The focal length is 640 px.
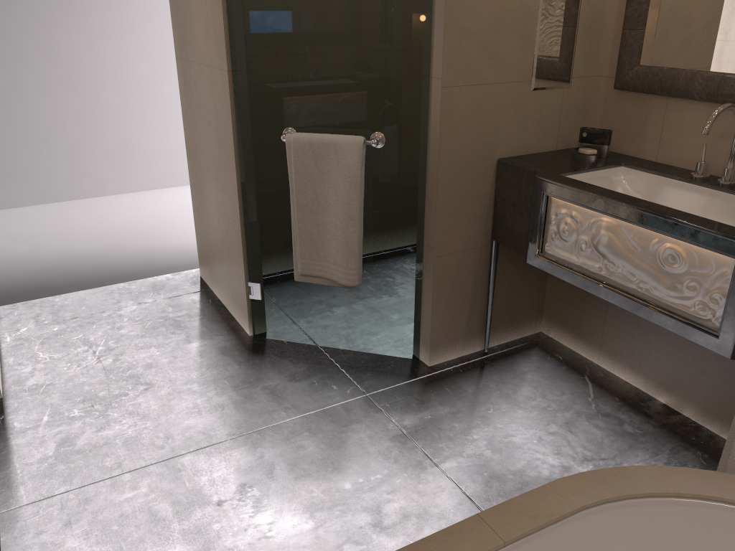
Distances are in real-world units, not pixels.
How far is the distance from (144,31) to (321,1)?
4.92ft

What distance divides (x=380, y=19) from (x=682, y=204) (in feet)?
12.5

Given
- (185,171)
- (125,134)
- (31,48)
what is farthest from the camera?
(185,171)

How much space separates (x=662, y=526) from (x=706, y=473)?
0.15m

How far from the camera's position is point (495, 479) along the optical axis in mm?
2044

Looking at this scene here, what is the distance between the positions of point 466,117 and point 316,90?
3435 mm

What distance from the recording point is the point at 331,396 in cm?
247

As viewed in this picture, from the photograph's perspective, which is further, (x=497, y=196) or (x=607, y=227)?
(x=497, y=196)

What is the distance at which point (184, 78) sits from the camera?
3.03 meters

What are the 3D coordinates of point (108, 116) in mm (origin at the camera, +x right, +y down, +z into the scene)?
(-1971, -1211, 4848)

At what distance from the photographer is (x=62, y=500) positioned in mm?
1959

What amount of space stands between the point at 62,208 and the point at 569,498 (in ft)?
14.8

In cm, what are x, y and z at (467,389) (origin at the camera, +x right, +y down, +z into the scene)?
(40, 45, 252)

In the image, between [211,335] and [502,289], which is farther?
[211,335]

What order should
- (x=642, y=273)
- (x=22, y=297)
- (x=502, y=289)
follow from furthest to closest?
(x=22, y=297) → (x=502, y=289) → (x=642, y=273)

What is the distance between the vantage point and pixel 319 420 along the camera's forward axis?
7.66ft

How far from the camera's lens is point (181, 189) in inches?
205

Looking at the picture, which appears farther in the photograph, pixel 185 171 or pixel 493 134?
pixel 185 171

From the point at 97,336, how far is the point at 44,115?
2.50 m

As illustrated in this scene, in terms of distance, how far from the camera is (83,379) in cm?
258

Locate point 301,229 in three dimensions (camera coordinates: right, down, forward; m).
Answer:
(-0.27, -0.18, 2.56)

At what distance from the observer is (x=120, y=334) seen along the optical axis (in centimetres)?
293

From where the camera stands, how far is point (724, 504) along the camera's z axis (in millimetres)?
1225
